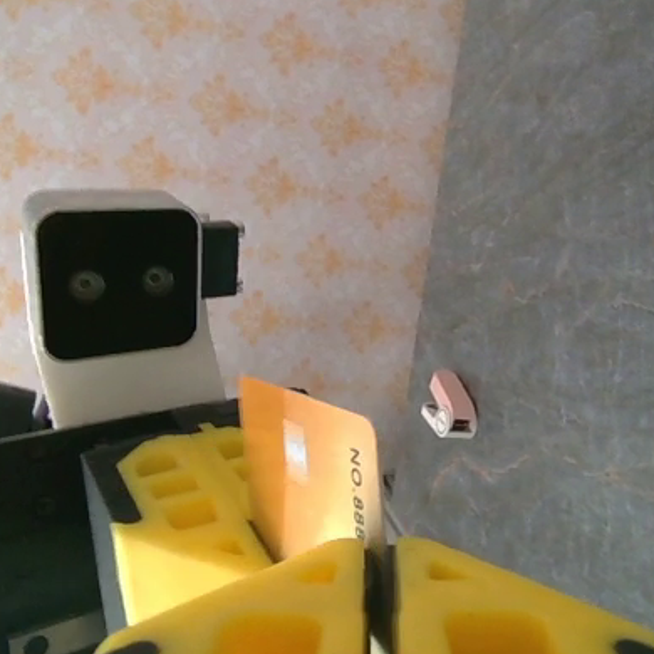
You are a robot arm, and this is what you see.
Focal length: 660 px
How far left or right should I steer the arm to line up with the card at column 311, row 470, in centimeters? 1.2cm left to line up with the card at column 311, row 470.
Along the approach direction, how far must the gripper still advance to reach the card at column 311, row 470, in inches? I'd say 0.7in.
